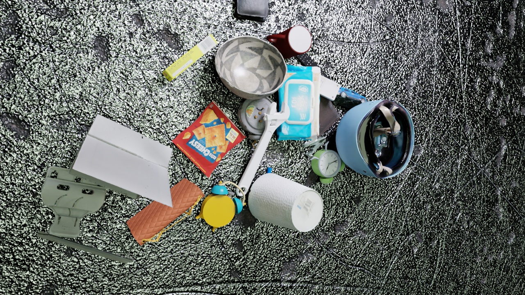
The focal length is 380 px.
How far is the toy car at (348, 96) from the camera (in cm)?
110.5
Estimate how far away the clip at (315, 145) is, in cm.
108.6
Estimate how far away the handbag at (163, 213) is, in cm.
87.2
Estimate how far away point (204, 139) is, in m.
0.921
